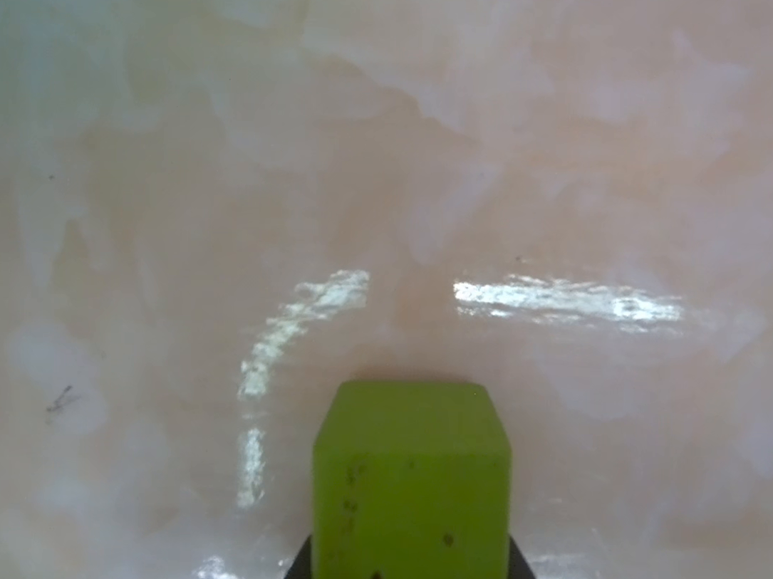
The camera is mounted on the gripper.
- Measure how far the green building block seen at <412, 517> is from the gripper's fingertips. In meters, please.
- Approximately 0.032 m.
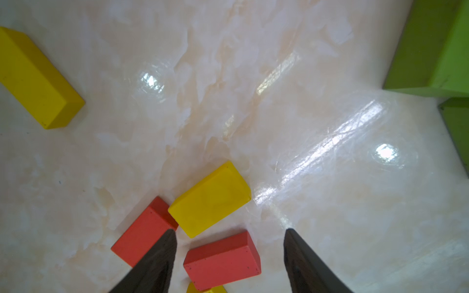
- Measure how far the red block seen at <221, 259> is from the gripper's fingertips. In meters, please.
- Approximately 0.060 m.
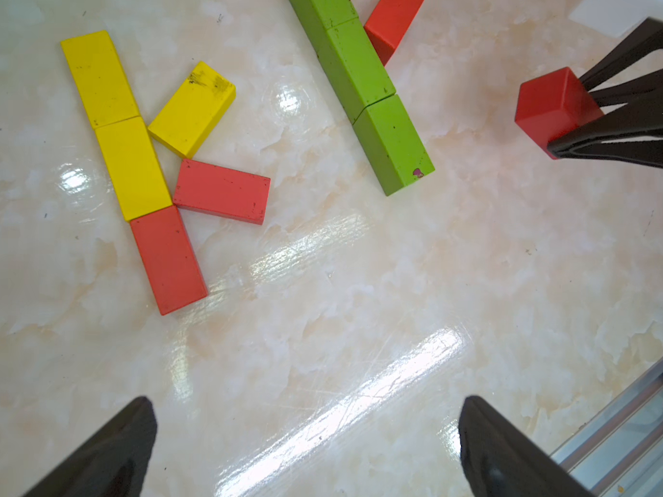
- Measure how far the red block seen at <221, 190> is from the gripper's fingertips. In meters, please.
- Approximately 0.154 m.
